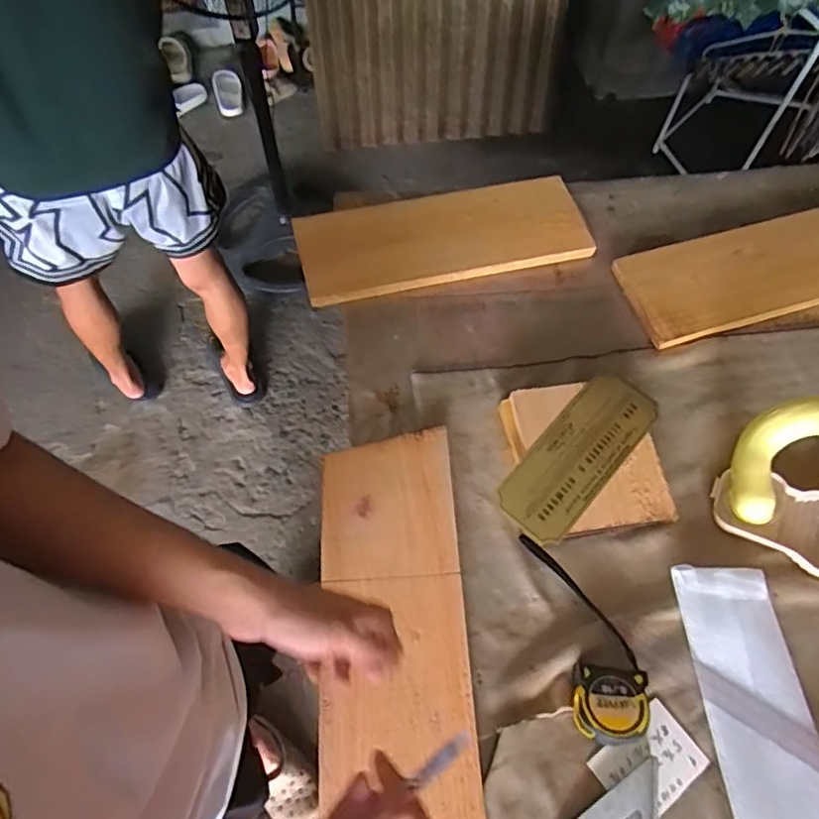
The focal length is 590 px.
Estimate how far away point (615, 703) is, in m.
0.55
